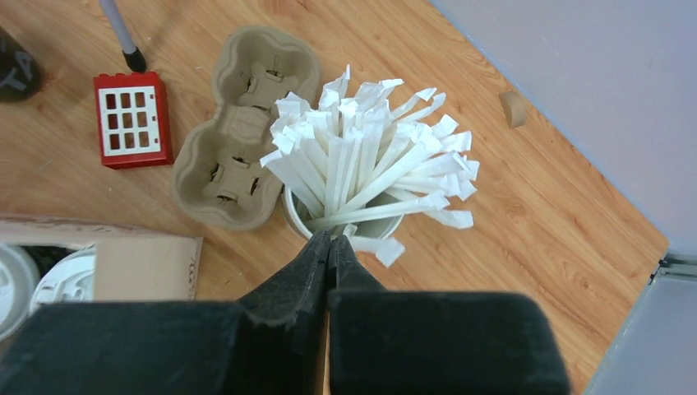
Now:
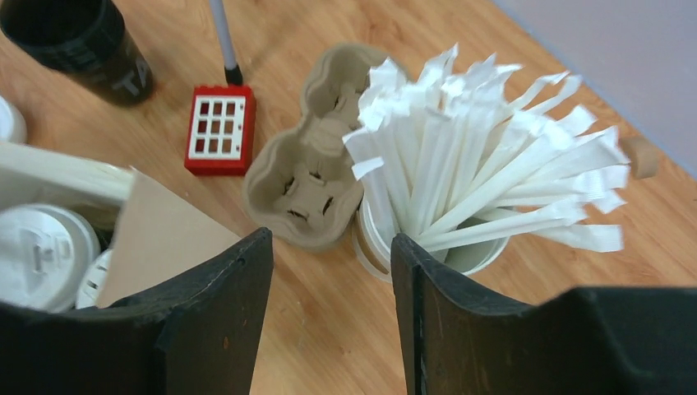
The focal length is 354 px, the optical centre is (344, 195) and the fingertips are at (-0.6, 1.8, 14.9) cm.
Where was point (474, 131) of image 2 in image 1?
[369, 140]
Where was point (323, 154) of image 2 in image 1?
[243, 142]
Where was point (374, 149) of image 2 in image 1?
[289, 165]
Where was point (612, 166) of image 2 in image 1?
[462, 171]
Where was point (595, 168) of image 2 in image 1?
[453, 171]
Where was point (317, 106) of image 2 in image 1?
[230, 94]
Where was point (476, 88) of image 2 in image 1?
[366, 112]
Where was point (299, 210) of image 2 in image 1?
[228, 194]
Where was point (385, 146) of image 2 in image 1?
[299, 161]
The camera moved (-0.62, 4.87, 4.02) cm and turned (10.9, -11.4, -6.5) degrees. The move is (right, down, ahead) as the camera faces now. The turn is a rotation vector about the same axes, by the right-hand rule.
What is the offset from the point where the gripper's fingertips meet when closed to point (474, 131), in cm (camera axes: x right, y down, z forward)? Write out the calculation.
In image 1: (369, 140)
Lens distortion: small
Without the rotation = (369, 140) rotated by (-10.9, 11.4, 6.5) degrees = (444, 214)
Shift in y = 214 − 131 = 83 px
Pixels from centre = 214 − 195 = 19 px
Depth = (focal length × move down − pixels from centre × move ahead) / shift = (354 × 4.87 − 19 × 4.02) / 83 = (1723.98 − 76.38) / 83 = 1647.6 / 83 = 19.9 cm
Right of the camera = (x − centre x) × depth / focal length = (474 − 344) × 19.9 / 354 = 7.3 cm
Down from the camera = (y − centre y) × depth / focal length = (131 − 195) × 19.9 / 354 = -3.6 cm
From the fingertips = (right, down, depth) − fingertips = (7.3, -3.6, 19.9) − (-0.6, 1.8, 14.9) = (7.9, -5.4, 5.0) cm
Between the fingers? no
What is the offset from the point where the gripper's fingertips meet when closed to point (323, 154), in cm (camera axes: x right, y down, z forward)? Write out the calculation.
In image 1: (243, 142)
Lens distortion: small
Without the rotation = (243, 142) rotated by (-10.9, 11.4, 6.5) degrees = (319, 204)
Shift in y = 204 − 154 = 50 px
Pixels from centre = 204 − 195 = 9 px
Depth = (focal length × move down − pixels from centre × move ahead) / shift = (354 × 4.87 − 9 × 4.02) / 50 = (1723.98 − 36.18) / 50 = 1687.8 / 50 = 33.8 cm
Right of the camera = (x − centre x) × depth / focal length = (323 − 344) × 33.8 / 354 = -2.0 cm
Down from the camera = (y − centre y) × depth / focal length = (154 − 195) × 33.8 / 354 = -3.9 cm
From the fingertips = (right, down, depth) − fingertips = (-2.0, -3.9, 33.8) − (-0.6, 1.8, 14.9) = (-1.4, -5.7, 18.9) cm
Between the fingers? no
